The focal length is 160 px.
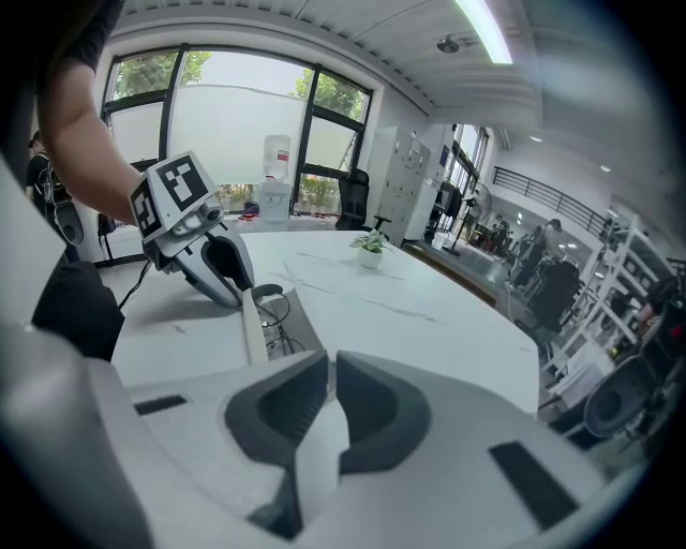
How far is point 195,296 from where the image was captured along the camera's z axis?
0.199m

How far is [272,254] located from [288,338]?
233mm

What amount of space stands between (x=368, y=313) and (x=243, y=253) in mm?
213

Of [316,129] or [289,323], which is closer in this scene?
[289,323]

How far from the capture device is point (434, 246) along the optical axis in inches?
114.09

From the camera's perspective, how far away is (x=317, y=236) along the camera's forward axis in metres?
0.505

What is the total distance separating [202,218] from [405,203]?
2710 millimetres

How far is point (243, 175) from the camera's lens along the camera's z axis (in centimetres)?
176.9

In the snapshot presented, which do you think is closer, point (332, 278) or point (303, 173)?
point (332, 278)

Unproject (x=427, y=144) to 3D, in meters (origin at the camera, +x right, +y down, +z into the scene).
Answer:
(1.753, -2.473, 2.370)

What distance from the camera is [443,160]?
108.80 inches

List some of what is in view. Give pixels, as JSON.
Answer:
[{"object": "ceiling strip light", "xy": [488, 28]}, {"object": "water dispenser", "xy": [278, 173]}]

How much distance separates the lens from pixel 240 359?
0.468 ft

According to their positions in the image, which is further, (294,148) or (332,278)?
(294,148)

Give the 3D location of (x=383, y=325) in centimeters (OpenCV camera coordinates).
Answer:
(7.1, 8.0, 23.1)

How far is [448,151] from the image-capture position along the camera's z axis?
2.711 meters

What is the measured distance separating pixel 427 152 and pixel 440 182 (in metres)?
1.476

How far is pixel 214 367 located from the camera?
12.9cm
